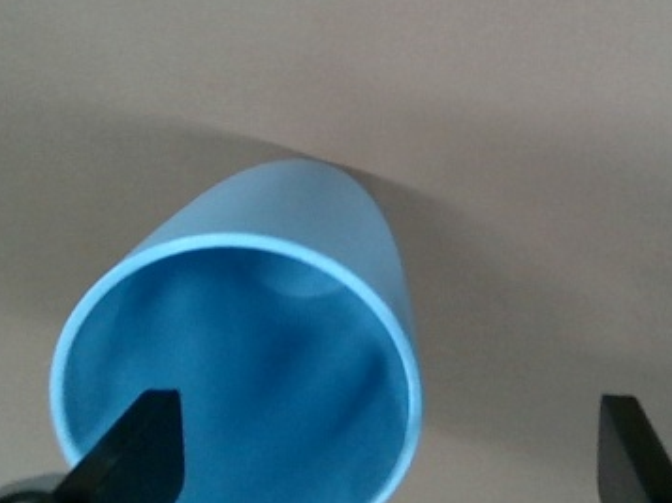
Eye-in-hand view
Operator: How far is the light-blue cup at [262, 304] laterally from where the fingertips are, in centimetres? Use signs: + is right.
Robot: -5.1
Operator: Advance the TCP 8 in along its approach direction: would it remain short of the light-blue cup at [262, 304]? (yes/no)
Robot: No
